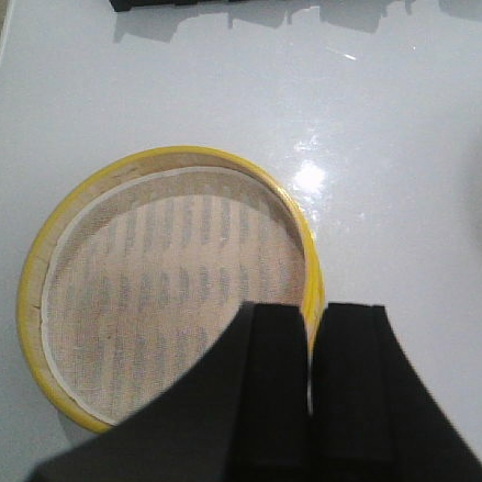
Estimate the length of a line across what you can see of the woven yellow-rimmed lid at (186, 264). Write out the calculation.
Real span ≈ 22.3 cm
Opposite edges: (19, 332), (303, 217)
Apparent span = √((303 − 19)² + (332 − 217)²) = 306 px
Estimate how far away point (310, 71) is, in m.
0.537
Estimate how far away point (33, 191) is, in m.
0.514
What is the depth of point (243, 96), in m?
0.533
